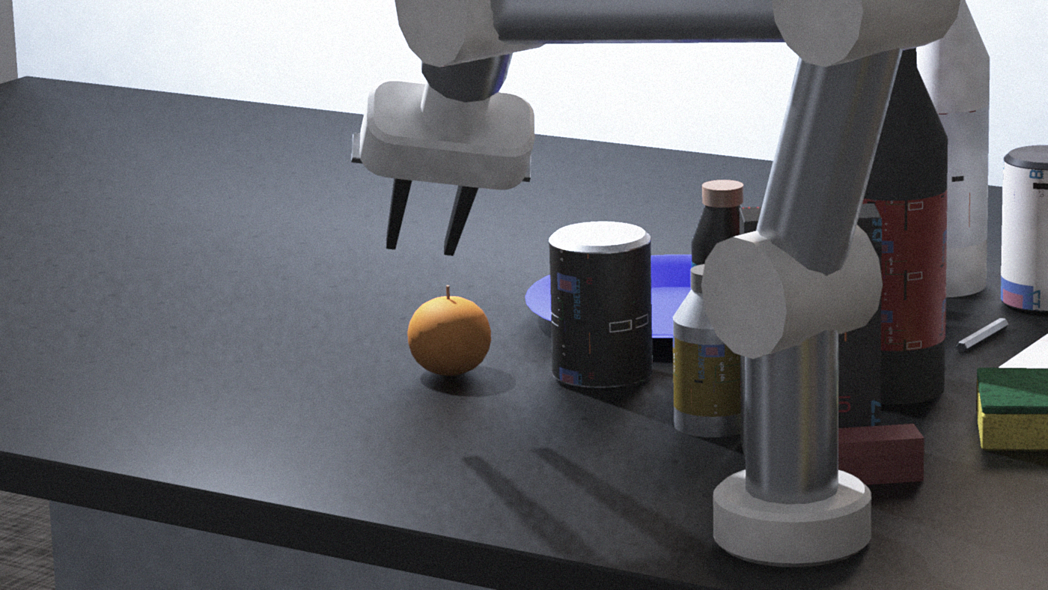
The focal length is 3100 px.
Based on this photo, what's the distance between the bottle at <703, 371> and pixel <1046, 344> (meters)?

0.30

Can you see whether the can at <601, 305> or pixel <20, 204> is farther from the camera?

pixel <20, 204>

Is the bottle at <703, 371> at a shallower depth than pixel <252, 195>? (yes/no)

yes

